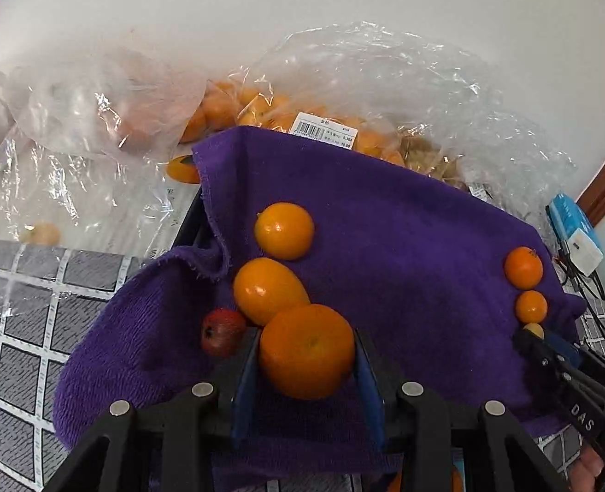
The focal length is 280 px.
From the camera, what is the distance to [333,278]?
0.170 metres

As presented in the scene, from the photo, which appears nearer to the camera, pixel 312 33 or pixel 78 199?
pixel 78 199

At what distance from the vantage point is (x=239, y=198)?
0.580 ft

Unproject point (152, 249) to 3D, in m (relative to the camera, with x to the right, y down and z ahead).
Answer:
(-0.086, 0.001, 0.147)

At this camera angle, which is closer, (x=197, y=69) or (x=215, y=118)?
(x=215, y=118)

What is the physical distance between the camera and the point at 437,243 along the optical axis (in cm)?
22.0

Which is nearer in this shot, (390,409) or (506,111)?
(390,409)

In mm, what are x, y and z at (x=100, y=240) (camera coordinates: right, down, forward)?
(-122, -5, 140)

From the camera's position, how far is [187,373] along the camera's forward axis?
0.100 metres

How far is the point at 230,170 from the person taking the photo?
0.172 metres

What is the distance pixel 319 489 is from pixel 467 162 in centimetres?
30.7

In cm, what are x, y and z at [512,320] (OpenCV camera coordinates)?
(17.7, 6.0, 18.5)

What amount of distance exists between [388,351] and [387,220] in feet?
0.357

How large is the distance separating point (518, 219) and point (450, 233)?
0.095 metres

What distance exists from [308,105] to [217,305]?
202mm

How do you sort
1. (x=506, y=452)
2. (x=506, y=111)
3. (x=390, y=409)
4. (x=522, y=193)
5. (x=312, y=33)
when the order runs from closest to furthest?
(x=506, y=452) < (x=390, y=409) < (x=312, y=33) < (x=506, y=111) < (x=522, y=193)

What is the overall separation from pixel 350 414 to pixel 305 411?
0.023 meters

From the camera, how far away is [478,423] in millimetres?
58

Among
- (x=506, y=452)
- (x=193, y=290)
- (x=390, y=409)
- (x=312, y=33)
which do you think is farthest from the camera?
(x=312, y=33)

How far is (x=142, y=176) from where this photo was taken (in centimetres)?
15.2

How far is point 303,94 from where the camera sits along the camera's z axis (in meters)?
0.245

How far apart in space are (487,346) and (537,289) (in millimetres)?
116

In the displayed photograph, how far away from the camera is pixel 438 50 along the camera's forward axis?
0.248 metres
